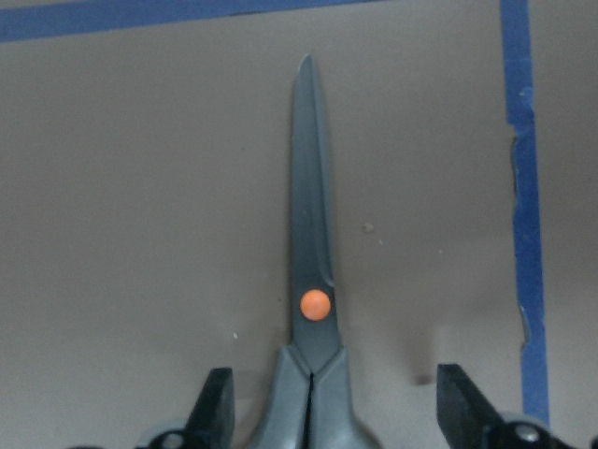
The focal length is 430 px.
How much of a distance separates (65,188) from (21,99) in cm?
3.2

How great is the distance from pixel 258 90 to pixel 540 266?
0.391 ft

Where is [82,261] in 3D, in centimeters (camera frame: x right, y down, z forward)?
(-7.5, 1.2, 14.9)

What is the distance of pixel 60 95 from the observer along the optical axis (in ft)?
0.472

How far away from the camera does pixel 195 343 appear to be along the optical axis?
154 millimetres

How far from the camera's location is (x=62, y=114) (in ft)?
0.474

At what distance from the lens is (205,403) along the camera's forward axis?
12.7 cm

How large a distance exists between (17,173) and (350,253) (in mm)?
116

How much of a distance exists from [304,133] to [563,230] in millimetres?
101

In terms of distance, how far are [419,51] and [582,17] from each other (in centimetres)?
6.0

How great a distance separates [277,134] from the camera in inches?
5.88

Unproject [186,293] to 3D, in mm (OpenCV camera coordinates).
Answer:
(-40, 23, 152)

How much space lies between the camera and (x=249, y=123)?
14.8cm

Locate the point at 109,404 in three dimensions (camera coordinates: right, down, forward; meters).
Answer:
(-0.068, 0.063, 0.154)

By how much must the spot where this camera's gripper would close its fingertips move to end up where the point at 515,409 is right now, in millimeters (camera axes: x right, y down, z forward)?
(69, 11, 2)

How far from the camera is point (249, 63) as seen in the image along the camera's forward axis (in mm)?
147

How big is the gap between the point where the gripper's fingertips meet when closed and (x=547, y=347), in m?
0.081

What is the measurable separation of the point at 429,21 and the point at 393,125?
38 millimetres

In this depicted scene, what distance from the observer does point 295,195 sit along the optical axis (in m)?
0.148

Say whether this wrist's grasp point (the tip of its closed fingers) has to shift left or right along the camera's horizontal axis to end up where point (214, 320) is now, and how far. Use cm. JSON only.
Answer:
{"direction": "left", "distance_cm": 4.2}

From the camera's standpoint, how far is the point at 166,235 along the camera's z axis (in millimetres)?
150
